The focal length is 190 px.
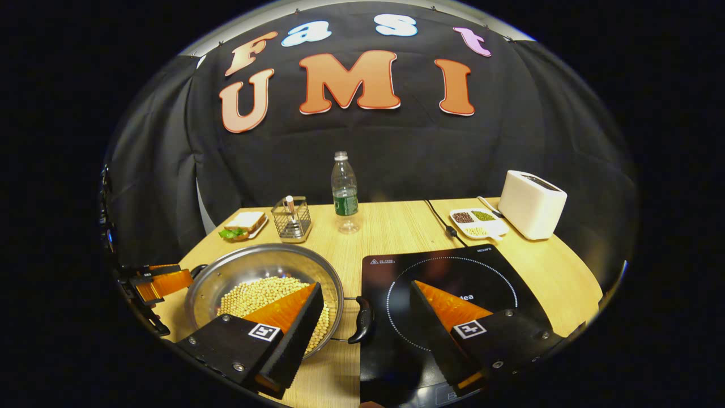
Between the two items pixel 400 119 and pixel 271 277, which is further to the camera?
pixel 400 119

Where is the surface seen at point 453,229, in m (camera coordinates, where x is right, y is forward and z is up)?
(0.235, 0.425, -0.063)

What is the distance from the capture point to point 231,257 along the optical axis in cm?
29.7

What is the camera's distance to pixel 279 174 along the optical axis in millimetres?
687

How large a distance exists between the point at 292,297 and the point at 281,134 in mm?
692

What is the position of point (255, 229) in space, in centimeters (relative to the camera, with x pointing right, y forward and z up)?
(-33.7, 49.1, -7.6)

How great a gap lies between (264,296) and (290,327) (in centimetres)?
26.1

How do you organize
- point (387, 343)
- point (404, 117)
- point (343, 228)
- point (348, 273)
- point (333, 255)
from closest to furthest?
point (387, 343), point (348, 273), point (333, 255), point (343, 228), point (404, 117)

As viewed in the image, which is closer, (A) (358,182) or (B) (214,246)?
(B) (214,246)

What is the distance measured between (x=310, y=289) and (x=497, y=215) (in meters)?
0.629

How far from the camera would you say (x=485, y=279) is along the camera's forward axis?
8.94 inches

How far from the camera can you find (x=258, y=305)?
24.0cm

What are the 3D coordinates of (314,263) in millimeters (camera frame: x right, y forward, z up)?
(-86, 299, -111)

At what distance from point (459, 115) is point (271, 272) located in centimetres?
86.3

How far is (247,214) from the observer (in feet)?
1.779

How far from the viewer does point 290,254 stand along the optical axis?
1.067 feet

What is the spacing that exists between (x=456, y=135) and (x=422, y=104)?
0.653 ft

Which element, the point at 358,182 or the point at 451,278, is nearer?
the point at 451,278

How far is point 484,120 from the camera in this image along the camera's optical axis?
1.856 feet

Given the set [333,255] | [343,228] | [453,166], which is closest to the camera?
[333,255]

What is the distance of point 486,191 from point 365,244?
2.228 ft

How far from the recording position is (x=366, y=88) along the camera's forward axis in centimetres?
53.1

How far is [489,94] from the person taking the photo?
1.629 feet
